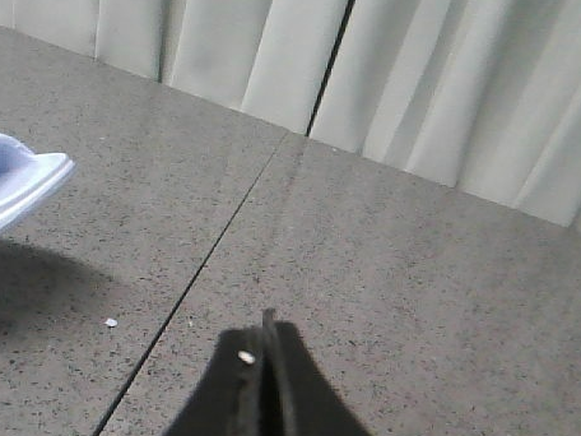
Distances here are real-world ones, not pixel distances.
Prompt: What's the straight distance from the point at (375, 276) over to the point at (50, 277)? Roughly is fine.
Response: 268 millimetres

Prompt: What's the straight distance from the point at (537, 269) over to the point at (506, 100)? Roughly is fine.
Response: 202 millimetres

Prompt: What's the straight distance from the point at (9, 282) over to the point at (1, 406)? Roughly is fine.
Response: 101 millimetres

